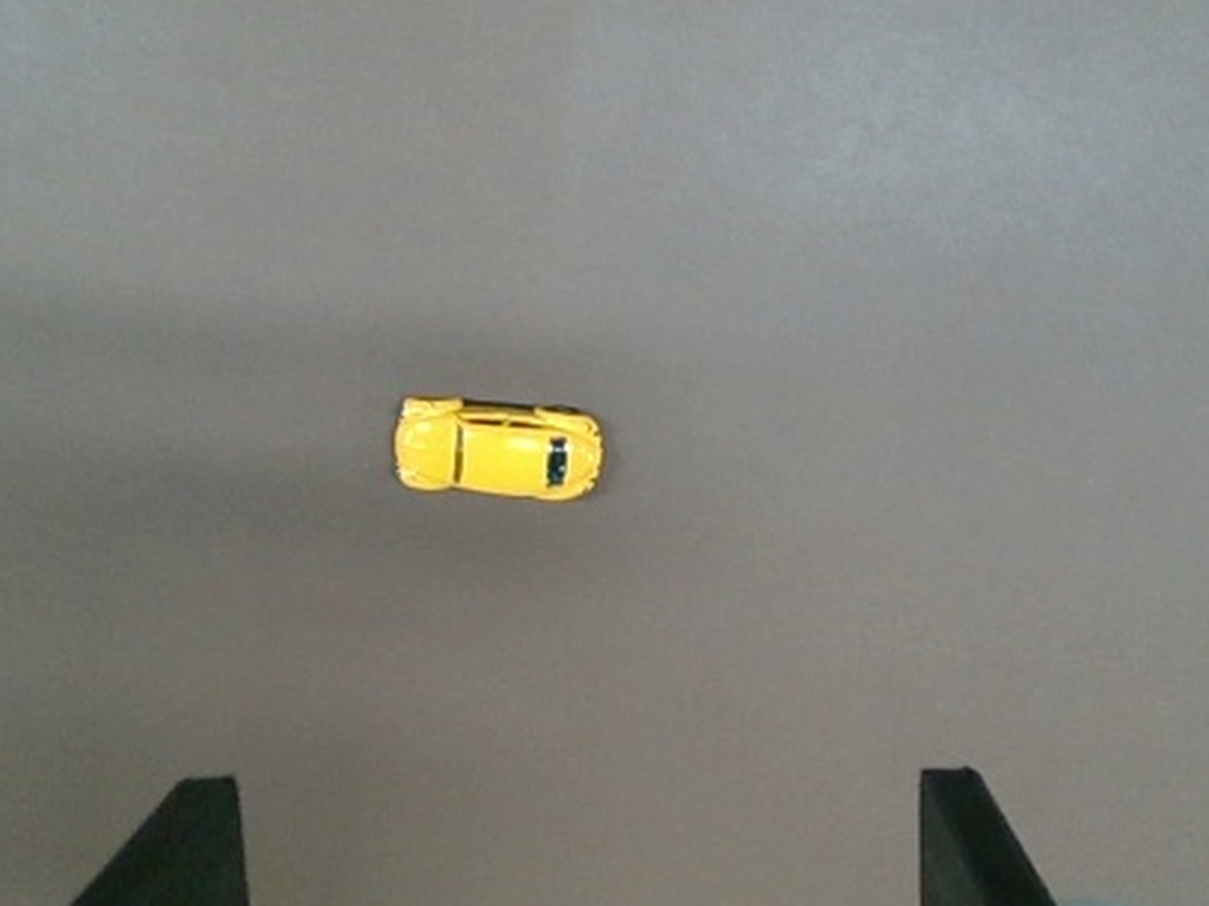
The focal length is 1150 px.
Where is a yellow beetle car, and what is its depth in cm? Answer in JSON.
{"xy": [497, 453], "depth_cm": 57.8}
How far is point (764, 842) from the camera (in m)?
0.636
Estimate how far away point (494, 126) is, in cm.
58.5
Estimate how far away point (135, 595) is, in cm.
63.1
